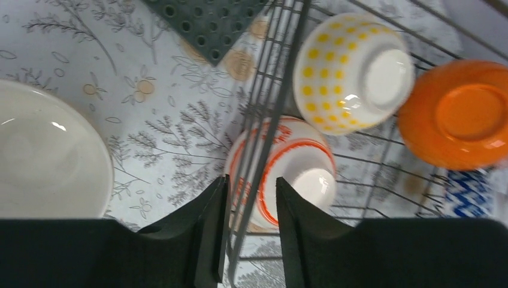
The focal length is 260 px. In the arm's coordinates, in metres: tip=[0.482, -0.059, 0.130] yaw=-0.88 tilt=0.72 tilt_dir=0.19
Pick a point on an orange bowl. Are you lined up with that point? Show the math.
Orange bowl: pixel (454, 111)
Going straight down, the gripper lands at: (248, 176)
Gap right in the picture ~ 0.207 m
Gap up in the picture ~ 0.030 m
Picture right, in the arm's axes = (cos(yaw), sin(yaw)) = (cos(-0.88), sin(-0.88)) = (0.637, -0.771)
Picture up, in the arm's axes = (-sin(yaw), cos(yaw)) = (0.771, 0.637)
Move = gap right * picture right + gap up * picture up = 0.207 * (0.637, -0.771) + 0.030 * (0.771, 0.637) = (0.155, -0.140) m
Goal = tip + move = (0.482, -0.059) + (0.155, -0.140) = (0.637, -0.199) m
Length of the move = sqrt(0.155**2 + (-0.140)**2) = 0.209 m
Lined up (within 0.02 m)? 0.209 >= 0.02, so no
